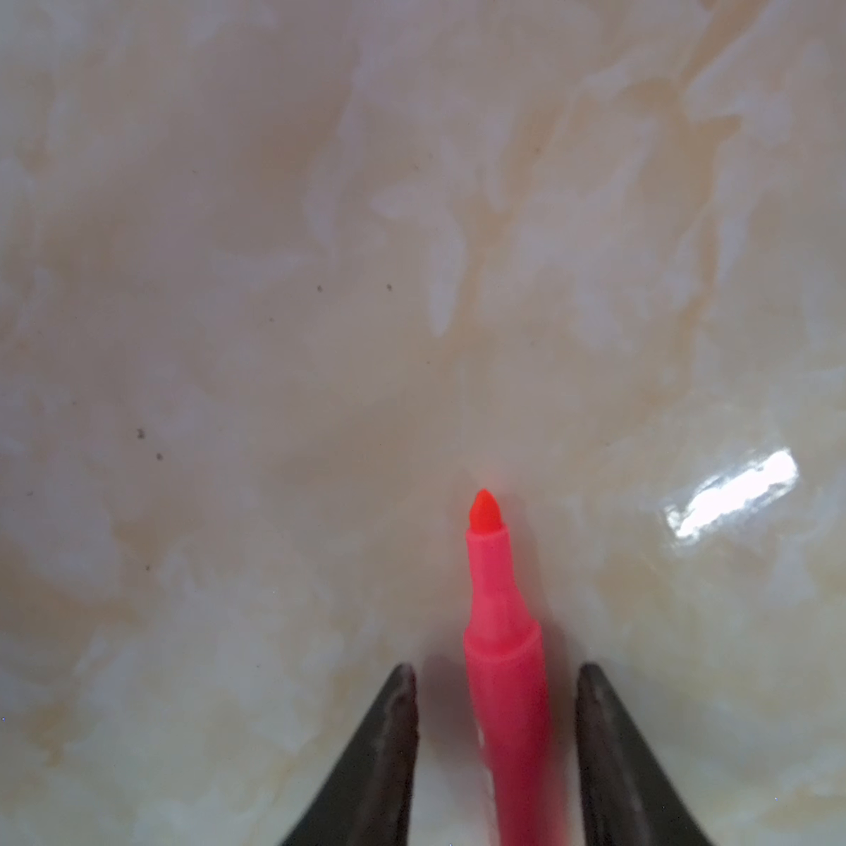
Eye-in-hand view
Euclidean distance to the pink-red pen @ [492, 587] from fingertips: 2.2 centimeters
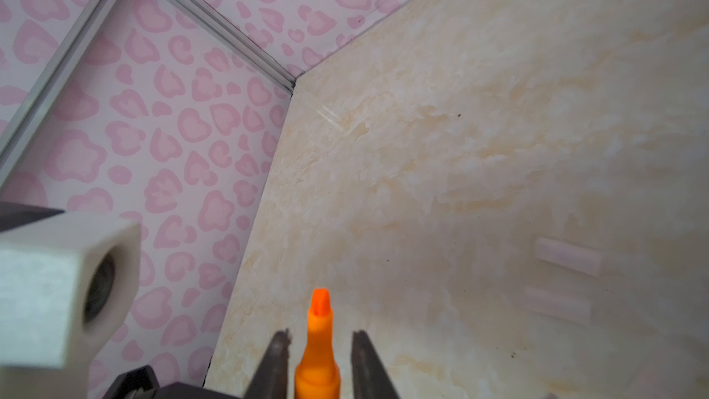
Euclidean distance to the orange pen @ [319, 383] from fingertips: 1.6 centimeters
